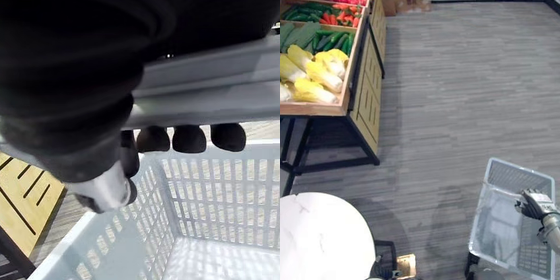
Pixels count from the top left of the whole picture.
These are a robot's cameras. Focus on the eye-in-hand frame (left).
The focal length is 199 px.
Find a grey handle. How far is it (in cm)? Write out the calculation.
Pixel: (262, 78)
Edge pixels: (242, 45), (248, 121)
Size in the image = √((248 - 242)² + (121 - 45)²) = 76 px
Actual size ≈ 2.9 cm
Distance = focal length · actual size / size in the image = 199 · 2.9 / 76 = 7.6 cm
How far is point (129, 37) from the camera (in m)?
0.049
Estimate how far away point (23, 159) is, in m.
0.131
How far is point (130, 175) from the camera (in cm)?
9.8
